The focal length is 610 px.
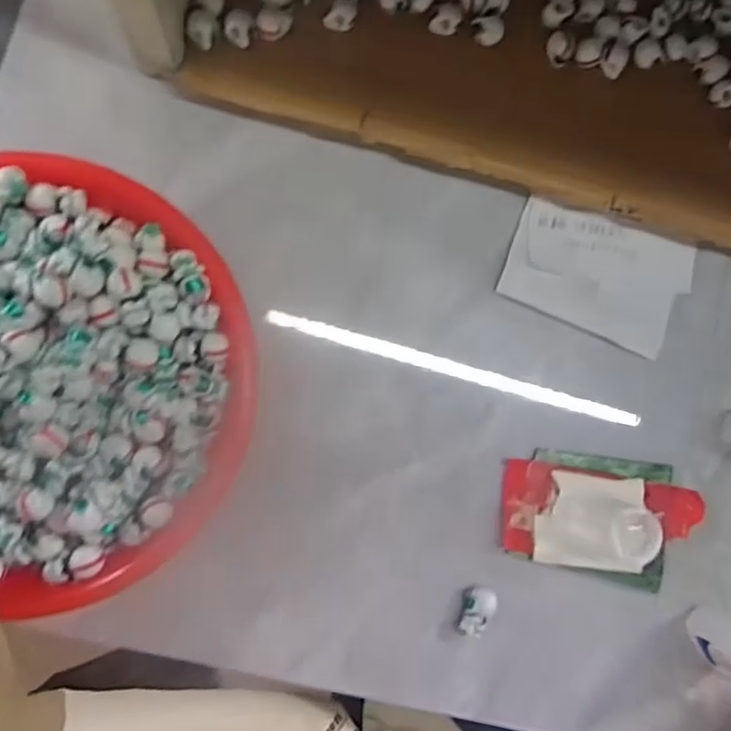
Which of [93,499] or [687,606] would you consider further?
[687,606]

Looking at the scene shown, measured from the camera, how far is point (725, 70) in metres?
0.325

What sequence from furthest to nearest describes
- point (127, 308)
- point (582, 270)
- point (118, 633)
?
point (582, 270) → point (118, 633) → point (127, 308)

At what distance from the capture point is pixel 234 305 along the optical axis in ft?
0.934

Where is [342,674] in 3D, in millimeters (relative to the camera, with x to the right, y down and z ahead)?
(-11, 153, 307)

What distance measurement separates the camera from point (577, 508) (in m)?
0.324

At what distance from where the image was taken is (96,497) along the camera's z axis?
0.260m

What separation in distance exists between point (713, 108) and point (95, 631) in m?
0.415

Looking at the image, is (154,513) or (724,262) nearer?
(154,513)

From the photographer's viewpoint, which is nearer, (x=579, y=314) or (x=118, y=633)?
(x=118, y=633)

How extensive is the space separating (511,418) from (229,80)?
0.221 m

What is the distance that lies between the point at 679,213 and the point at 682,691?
0.856 ft

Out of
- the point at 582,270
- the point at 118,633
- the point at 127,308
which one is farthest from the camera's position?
the point at 582,270

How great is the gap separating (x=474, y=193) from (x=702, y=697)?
30.0cm

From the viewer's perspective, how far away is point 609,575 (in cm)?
32.6

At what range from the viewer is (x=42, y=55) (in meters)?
0.300

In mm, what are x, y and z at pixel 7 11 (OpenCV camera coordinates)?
(-175, -174, 297)

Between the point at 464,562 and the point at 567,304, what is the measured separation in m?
0.148

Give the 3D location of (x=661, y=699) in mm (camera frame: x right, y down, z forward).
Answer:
(159, 179, 333)

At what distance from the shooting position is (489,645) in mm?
321

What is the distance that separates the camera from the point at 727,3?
33.0 centimetres

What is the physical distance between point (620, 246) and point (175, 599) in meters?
0.296

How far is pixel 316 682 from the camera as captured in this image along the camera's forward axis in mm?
303
